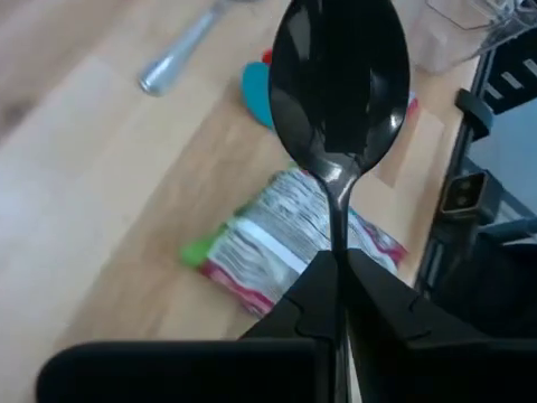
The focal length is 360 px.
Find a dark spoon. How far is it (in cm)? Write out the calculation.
Pixel: (341, 62)
Opposite edges: (275, 130), (398, 130)
Apparent size = 398 - 275 = 123 px
Real size: about 3.5 cm
Distance = focal length * real size / apparent size = 360 * 3.5 / 123 = 10.2 cm
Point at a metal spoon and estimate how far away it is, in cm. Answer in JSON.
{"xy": [157, 78], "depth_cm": 26.7}
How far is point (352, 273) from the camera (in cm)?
8.8
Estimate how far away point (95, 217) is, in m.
0.23
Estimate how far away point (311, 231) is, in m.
0.25
